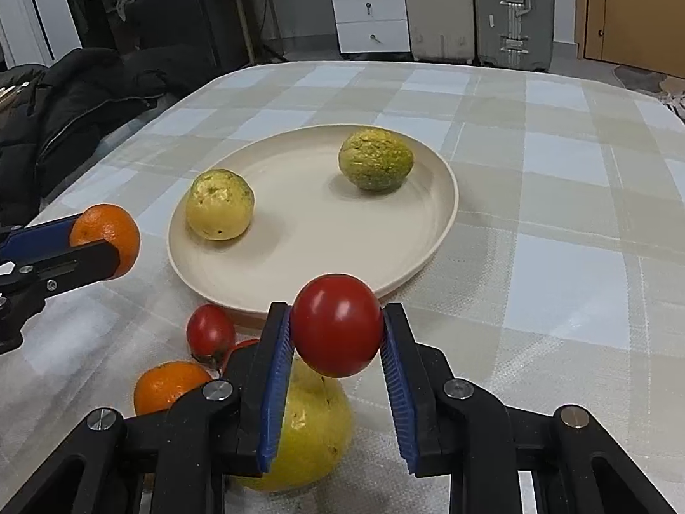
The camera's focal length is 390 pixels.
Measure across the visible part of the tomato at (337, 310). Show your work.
Physical span ≈ 3.2 cm
Opposite edges: (337, 274), (337, 378)
Span in the image = 378 - 274 = 104 px
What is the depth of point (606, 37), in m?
1.566
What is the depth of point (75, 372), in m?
0.199
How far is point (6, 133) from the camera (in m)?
0.568
